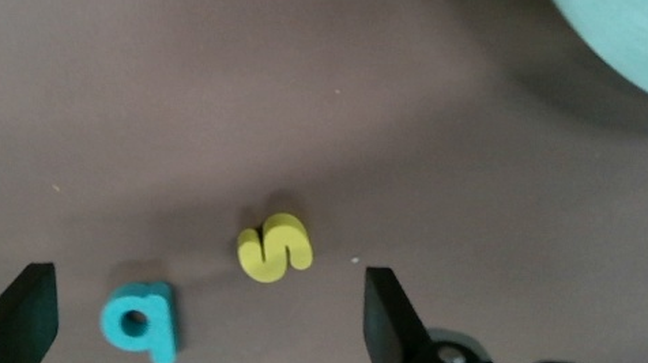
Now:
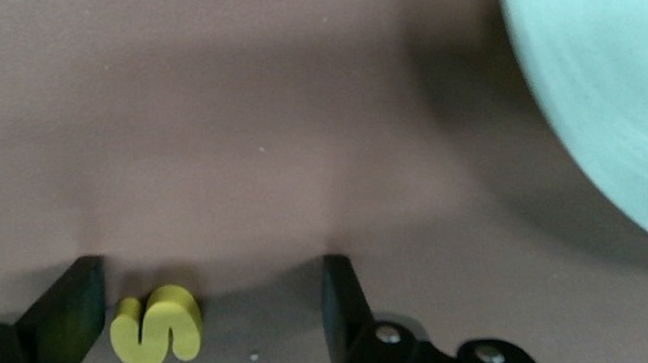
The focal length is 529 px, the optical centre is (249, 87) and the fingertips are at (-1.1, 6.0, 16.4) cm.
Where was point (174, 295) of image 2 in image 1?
[284, 219]
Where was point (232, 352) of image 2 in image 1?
[338, 257]
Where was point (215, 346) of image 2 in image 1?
[324, 253]
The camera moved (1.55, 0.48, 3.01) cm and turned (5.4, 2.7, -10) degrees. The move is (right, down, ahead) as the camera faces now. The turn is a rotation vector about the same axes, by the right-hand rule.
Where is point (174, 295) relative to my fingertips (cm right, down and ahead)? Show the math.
Match in image 1: (284, 219)
Lens distortion: small
Without the rotation = (284, 219) rotated by (-5.4, -2.7, 10) degrees = (231, 275)
Parallax in x = 231 - 174 = 57 px
Pixels from centre = 231 - 249 = -18 px
Depth = (focal length * move right - pixels from centre * move ahead) / parallax = (529 * 1.55 - (-18) * 3.01) / 57 = (819.95 - (-54.18)) / 57 = 874.13 / 57 = 15.3 cm
Right of the camera = (x - centre x) * depth / focal length = (174 - 249) * 15.3 / 529 = -2.2 cm
Down from the camera = (y - centre y) * depth / focal length = (295 - 87) * 15.3 / 529 = 6.0 cm
Offset = (right, down, depth) - fingertips = (-2.2, 6.0, 15.3) - (-1.1, 6.0, 16.4) = (-1.1, 0.0, -1.1) cm
If I closed now, would that point be between the fingertips? yes
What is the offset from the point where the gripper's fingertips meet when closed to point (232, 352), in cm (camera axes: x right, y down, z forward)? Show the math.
Match in image 1: (338, 257)
Lens distortion: small
Without the rotation = (338, 257) rotated by (-5.4, -2.7, 10) degrees = (279, 324)
Parallax in x = 279 - 232 = 47 px
Pixels from centre = 279 - 249 = 30 px
Depth = (focal length * move right - pixels from centre * move ahead) / parallax = (529 * 1.55 - 30 * 3.01) / 47 = (819.95 - 90.3) / 47 = 729.65 / 47 = 15.5 cm
Right of the camera = (x - centre x) * depth / focal length = (232 - 249) * 15.5 / 529 = -0.5 cm
Down from the camera = (y - centre y) * depth / focal length = (352 - 87) * 15.5 / 529 = 7.8 cm
Offset = (right, down, depth) - fingertips = (-0.5, 7.8, 15.5) - (-1.1, 6.0, 16.4) = (0.6, 1.8, -0.9) cm
If I closed now, would that point be between the fingertips? maybe
